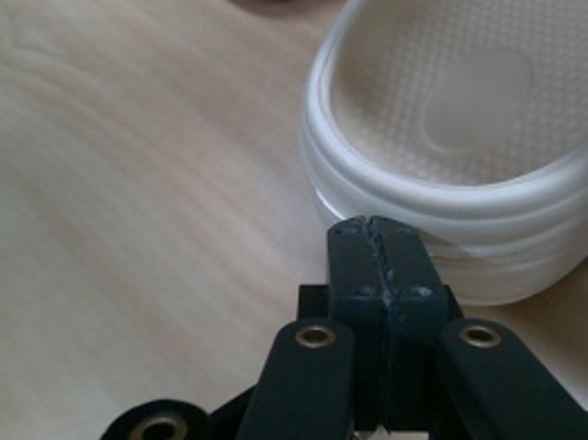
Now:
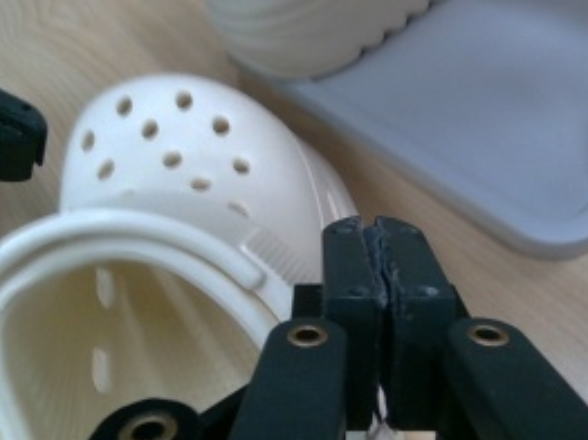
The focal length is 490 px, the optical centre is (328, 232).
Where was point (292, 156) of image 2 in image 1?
moved
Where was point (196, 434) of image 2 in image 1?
on the gripper
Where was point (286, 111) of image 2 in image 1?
hidden
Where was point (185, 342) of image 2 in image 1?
out of view
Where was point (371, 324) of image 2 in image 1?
on the gripper
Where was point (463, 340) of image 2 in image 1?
on the gripper
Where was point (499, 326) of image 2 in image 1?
on the gripper
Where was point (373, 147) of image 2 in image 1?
out of view
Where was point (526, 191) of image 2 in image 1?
out of view
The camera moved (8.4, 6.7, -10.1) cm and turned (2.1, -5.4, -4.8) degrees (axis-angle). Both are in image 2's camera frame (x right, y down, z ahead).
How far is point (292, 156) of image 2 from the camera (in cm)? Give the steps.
In image 1: it moved, so can't triangulate
Depth ≈ 17.2 cm
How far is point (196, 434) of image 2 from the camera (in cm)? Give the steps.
In image 1: it moves with the camera, so can't triangulate
Depth ≈ 5.5 cm
